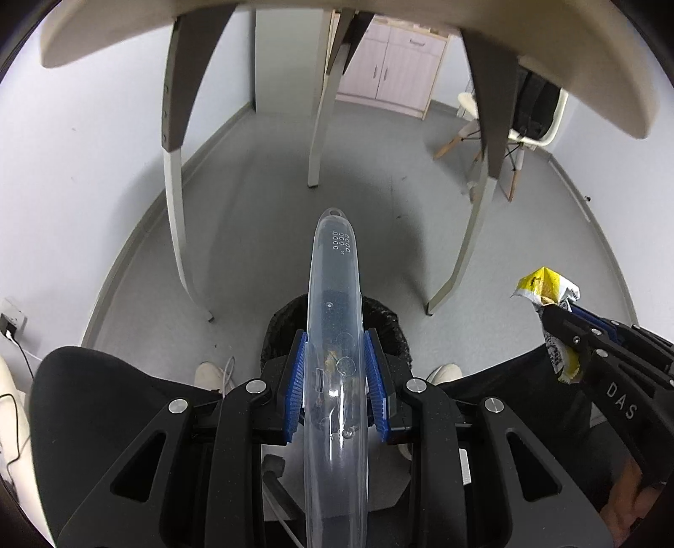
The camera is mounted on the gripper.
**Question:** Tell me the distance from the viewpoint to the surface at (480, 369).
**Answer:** Somewhere near 67.1 centimeters.

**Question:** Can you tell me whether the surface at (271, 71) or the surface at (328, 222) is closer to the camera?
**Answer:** The surface at (328, 222).

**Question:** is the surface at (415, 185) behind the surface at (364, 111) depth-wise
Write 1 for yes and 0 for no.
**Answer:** 0

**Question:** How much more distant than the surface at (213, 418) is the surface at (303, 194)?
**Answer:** Something like 91.1 centimeters.

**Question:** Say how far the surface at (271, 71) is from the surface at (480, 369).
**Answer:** That's roughly 176.5 centimeters.

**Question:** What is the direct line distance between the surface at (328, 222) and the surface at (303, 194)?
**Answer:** 85.8 centimeters or so.

